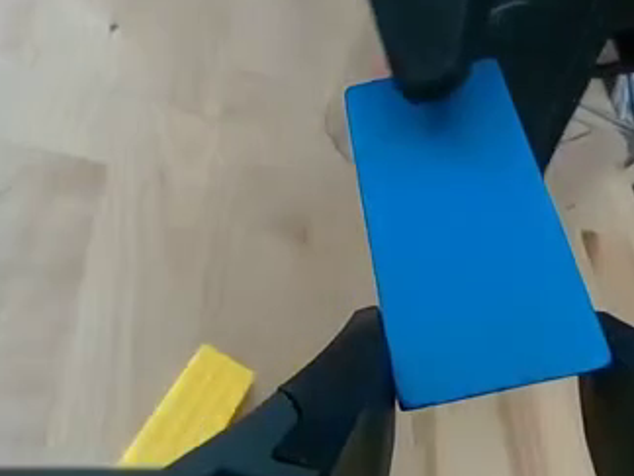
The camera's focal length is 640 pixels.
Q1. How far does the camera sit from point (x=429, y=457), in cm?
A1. 26.9 cm

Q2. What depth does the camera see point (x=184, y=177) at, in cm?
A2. 31.0 cm

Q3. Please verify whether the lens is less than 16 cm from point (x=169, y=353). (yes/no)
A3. no

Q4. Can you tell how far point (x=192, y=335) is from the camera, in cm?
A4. 26.6 cm

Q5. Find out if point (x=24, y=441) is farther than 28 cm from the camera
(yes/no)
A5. no

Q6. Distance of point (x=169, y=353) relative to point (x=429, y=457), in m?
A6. 0.116 m

